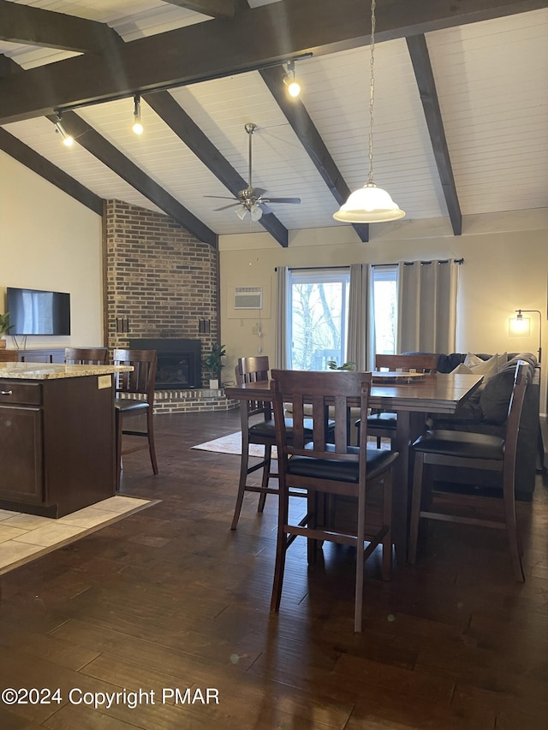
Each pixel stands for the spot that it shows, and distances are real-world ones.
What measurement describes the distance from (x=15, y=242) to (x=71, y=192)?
1230 millimetres

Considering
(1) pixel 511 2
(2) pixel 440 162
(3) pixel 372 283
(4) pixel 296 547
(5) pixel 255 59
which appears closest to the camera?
(4) pixel 296 547

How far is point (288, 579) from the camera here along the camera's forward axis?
2420 millimetres

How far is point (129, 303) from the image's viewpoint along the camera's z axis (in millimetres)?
7922

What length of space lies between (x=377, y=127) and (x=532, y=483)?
3.90 m

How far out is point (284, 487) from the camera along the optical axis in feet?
7.21

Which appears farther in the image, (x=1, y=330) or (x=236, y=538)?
(x=1, y=330)

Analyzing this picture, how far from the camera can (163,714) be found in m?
1.58

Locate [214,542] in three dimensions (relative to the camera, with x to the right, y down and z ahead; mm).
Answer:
(-320, 952, 2838)

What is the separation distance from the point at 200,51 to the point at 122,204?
3.86 m

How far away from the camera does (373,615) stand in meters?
2.12

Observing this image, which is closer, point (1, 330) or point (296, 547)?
point (296, 547)

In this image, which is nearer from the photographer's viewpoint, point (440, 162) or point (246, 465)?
point (246, 465)

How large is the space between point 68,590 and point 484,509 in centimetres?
244

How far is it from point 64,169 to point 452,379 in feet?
20.4

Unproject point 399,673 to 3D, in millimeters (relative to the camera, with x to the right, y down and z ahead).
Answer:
(414, 1020, 1743)

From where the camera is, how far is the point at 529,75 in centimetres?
464

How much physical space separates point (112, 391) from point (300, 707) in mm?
2413

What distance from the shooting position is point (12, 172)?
260 inches

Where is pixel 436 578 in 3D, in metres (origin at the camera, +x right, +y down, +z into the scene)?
(0.75, 0.99, 2.43)

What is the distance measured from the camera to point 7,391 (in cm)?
312

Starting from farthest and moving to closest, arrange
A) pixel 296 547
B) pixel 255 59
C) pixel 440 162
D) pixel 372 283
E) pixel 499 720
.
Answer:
1. pixel 372 283
2. pixel 440 162
3. pixel 255 59
4. pixel 296 547
5. pixel 499 720

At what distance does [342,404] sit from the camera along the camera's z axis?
6.76ft
